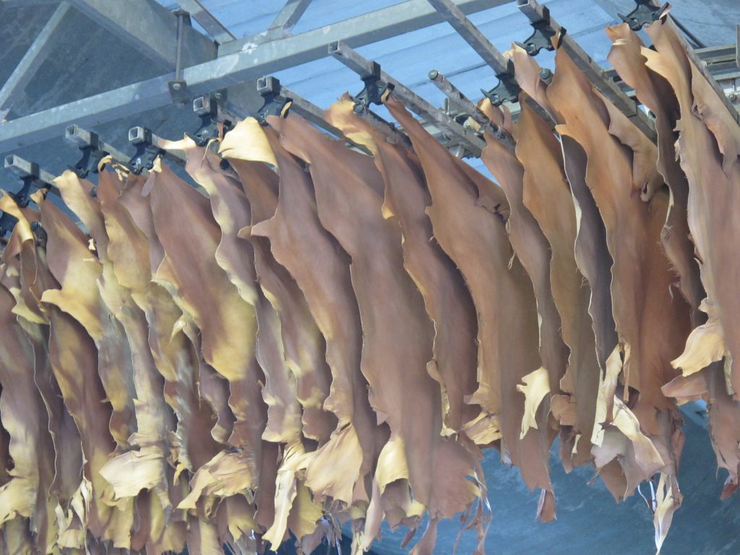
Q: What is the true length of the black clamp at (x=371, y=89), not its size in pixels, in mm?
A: 150
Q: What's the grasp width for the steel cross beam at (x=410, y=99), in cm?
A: 4.4
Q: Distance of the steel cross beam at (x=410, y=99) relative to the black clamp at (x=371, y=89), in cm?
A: 12.1
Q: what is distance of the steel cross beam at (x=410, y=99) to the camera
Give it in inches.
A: 178.3
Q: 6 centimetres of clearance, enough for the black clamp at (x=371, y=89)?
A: no
